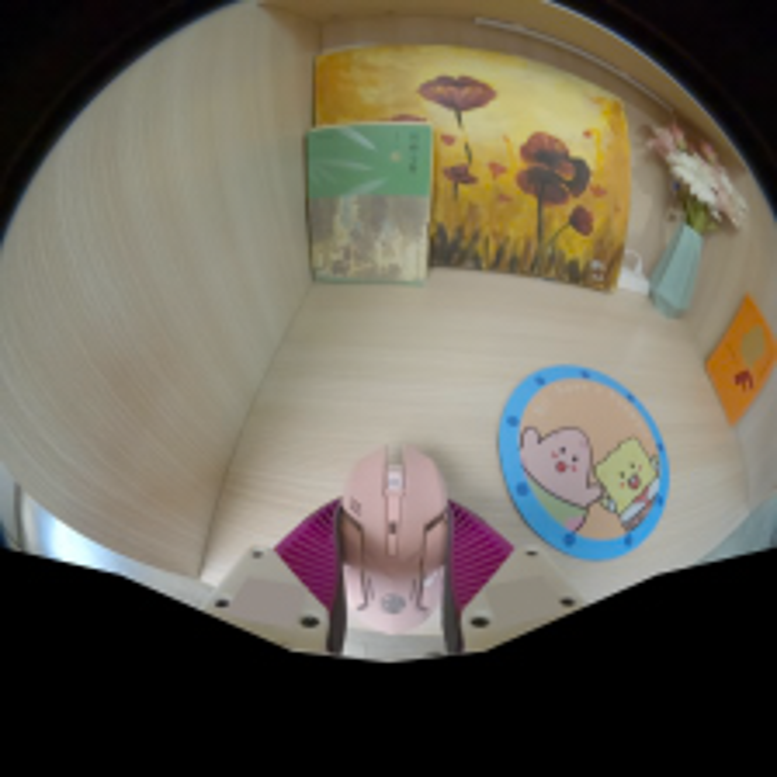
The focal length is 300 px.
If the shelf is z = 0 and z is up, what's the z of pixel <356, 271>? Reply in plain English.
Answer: Relative to the shelf, the height of pixel <356, 271> is 18 mm.
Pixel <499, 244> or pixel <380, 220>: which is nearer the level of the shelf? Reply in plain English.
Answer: The one that's lower is pixel <499, 244>.
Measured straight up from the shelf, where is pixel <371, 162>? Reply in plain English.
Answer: Relative to the shelf, the height of pixel <371, 162> is 174 mm.
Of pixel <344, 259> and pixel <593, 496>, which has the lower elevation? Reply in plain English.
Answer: Of pixel <344, 259> and pixel <593, 496>, pixel <593, 496> is lower.
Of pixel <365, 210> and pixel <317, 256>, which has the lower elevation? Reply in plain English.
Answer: Of pixel <365, 210> and pixel <317, 256>, pixel <317, 256> is lower.
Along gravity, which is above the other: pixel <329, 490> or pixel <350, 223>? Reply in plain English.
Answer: Of pixel <329, 490> and pixel <350, 223>, pixel <350, 223> is higher.
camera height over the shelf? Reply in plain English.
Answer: The camera is 233 mm above the shelf.
